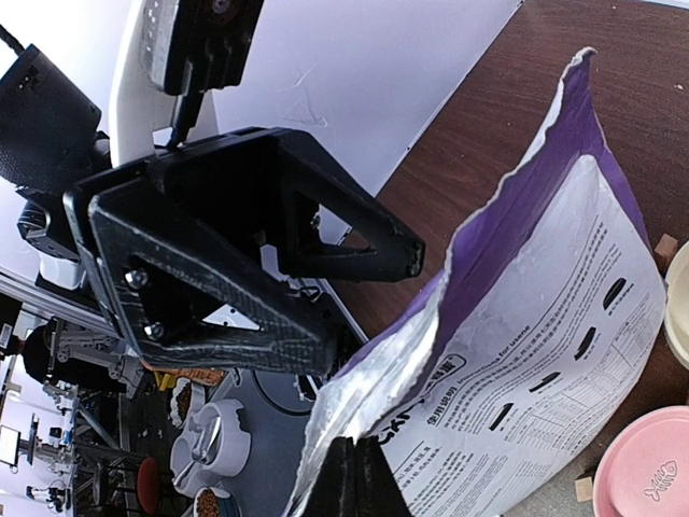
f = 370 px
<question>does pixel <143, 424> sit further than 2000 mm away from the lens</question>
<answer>Yes</answer>
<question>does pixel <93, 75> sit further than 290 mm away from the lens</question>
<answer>Yes</answer>
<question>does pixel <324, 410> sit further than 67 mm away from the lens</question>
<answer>Yes</answer>
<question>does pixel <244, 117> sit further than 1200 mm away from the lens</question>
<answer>No</answer>
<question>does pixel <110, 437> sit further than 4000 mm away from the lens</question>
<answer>No</answer>
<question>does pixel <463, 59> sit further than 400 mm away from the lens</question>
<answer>Yes</answer>
